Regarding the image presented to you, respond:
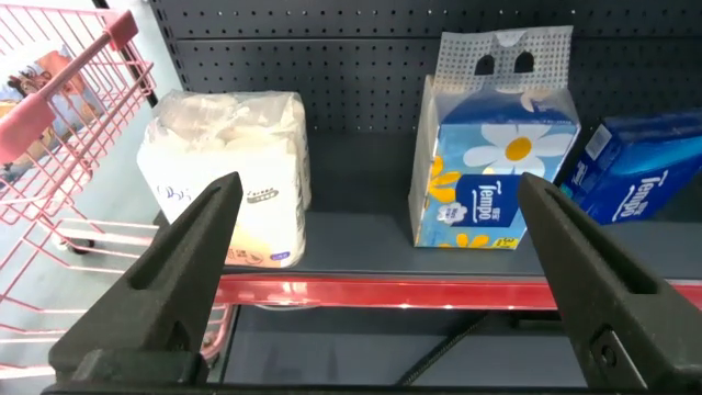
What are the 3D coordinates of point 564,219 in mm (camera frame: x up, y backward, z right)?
(-7, -103, 61)

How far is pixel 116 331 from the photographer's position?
0.221 ft

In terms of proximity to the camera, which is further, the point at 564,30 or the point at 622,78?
the point at 622,78

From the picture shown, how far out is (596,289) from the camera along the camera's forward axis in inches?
3.33

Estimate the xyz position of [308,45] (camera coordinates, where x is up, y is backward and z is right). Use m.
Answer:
(0.227, -0.541, -0.065)

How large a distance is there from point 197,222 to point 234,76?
1.784 feet

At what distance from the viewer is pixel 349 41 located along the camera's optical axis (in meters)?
0.534

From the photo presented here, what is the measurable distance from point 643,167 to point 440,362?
531 millimetres

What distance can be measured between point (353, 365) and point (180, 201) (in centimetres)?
54.2

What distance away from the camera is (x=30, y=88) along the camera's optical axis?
0.453 meters

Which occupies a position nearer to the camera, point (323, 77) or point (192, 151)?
point (192, 151)

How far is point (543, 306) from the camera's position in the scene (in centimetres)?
46.4

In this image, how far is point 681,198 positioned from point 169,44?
0.811m

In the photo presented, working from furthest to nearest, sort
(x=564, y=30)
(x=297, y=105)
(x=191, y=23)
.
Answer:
(x=191, y=23), (x=297, y=105), (x=564, y=30)

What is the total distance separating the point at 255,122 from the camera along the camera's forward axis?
40.1cm

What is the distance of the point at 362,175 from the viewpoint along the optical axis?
572 millimetres

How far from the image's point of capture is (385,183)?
0.561 m

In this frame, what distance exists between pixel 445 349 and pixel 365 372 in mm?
176

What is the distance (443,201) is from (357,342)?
1.626ft

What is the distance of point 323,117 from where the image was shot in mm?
630

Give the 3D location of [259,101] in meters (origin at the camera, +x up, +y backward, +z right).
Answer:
(0.112, -0.424, -0.109)

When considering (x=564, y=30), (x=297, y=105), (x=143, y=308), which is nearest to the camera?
(x=143, y=308)

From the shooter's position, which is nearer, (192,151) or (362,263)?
(192,151)
